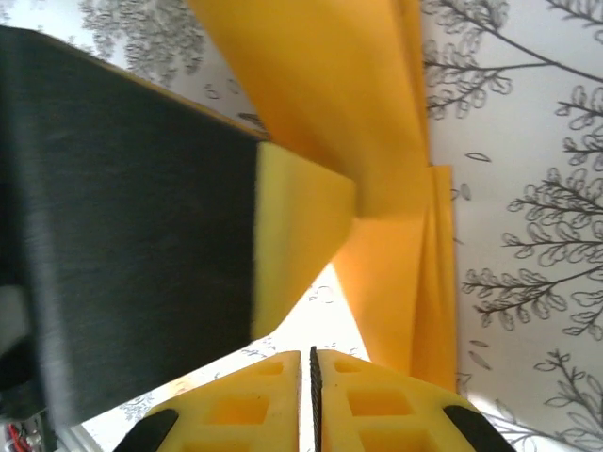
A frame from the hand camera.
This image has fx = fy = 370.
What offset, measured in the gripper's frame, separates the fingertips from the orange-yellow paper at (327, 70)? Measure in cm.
right by 0.5 centimetres, then up by 6.8 centimetres, then forward by 3.0 centimetres
